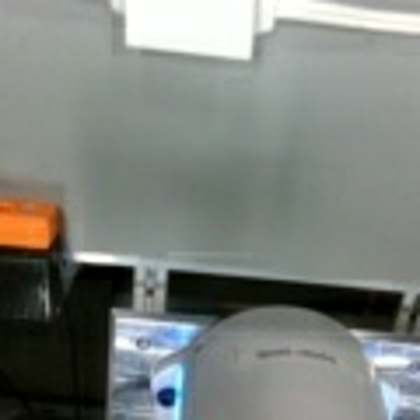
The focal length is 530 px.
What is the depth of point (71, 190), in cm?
23.2
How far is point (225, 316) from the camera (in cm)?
38.5
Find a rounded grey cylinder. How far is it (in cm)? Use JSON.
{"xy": [281, 362], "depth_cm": 34.0}
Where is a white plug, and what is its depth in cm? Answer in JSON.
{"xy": [190, 26], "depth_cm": 17.8}
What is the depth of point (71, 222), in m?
0.238
